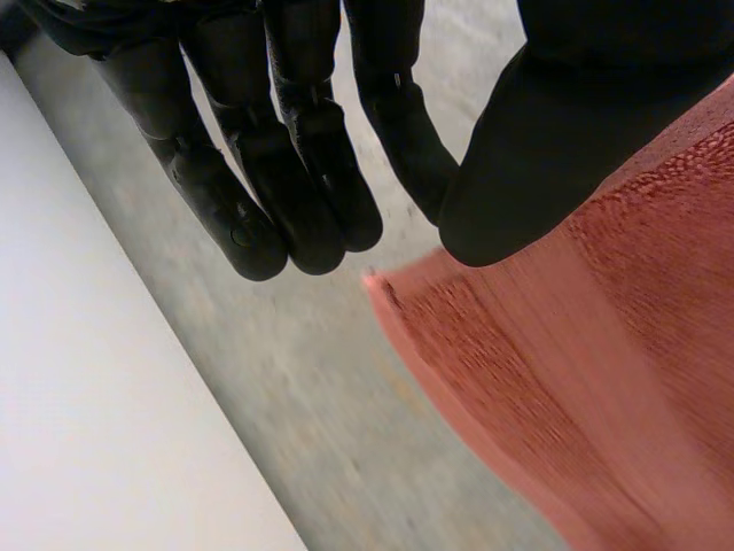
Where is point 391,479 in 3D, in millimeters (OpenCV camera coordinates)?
(29, 243, 545)

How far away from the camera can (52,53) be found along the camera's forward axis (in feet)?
3.36

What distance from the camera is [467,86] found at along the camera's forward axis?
0.66 meters

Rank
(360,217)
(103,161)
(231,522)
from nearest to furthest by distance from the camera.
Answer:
(360,217)
(231,522)
(103,161)

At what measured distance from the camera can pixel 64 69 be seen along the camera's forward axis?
0.99 m

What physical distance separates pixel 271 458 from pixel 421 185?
0.56 m

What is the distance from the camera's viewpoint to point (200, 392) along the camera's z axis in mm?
655

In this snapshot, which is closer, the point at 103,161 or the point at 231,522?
the point at 231,522

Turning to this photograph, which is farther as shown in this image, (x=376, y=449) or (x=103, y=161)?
(x=103, y=161)

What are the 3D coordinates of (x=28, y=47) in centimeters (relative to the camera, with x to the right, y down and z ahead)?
(-80.2, -54.7, 105.5)

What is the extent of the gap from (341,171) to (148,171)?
83.7cm

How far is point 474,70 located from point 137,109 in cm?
65.0

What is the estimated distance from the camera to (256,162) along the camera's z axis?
0.12 meters

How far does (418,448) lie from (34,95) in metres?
1.10

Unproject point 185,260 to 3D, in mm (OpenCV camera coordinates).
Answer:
(-308, -33, 758)

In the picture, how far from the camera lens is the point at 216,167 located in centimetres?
12.1

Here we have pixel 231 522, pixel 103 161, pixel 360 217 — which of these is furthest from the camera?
pixel 103 161

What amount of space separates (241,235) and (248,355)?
584 mm

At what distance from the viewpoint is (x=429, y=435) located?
549 millimetres

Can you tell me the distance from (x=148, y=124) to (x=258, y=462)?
588mm

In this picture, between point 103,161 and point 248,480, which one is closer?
point 248,480

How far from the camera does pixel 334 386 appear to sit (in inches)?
24.23

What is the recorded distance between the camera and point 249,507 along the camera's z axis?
559 mm
